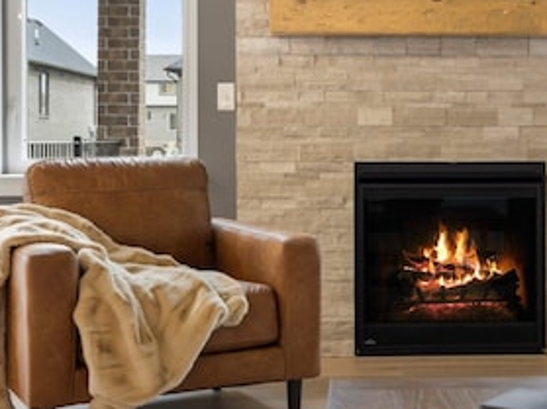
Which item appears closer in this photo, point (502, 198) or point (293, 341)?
point (293, 341)

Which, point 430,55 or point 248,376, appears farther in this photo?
point 430,55

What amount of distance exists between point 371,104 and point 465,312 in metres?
0.93

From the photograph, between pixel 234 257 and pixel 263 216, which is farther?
pixel 263 216

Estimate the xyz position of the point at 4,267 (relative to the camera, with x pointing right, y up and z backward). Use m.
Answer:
(-0.73, -0.17, -3.03)

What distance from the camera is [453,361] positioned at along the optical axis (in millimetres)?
4165

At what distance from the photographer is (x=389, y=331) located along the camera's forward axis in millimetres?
4273

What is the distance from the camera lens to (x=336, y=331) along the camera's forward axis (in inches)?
171

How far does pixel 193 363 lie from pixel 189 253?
0.72 metres

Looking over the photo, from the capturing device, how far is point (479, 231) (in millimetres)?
4292

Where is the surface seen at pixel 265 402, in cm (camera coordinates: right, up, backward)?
(-2, -66, -363)

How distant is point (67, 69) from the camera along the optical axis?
15.1 feet

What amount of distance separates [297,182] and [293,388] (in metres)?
1.28

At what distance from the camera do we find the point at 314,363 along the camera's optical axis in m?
3.22

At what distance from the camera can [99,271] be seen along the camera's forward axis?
117 inches

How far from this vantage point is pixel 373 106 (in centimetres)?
429

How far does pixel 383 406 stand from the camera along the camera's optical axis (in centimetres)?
203

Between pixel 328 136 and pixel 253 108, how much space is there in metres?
0.33

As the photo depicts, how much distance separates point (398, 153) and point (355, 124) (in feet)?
0.70

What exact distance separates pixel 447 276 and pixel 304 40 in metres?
1.14

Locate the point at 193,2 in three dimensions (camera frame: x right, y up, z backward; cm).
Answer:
(-33, 85, -444)
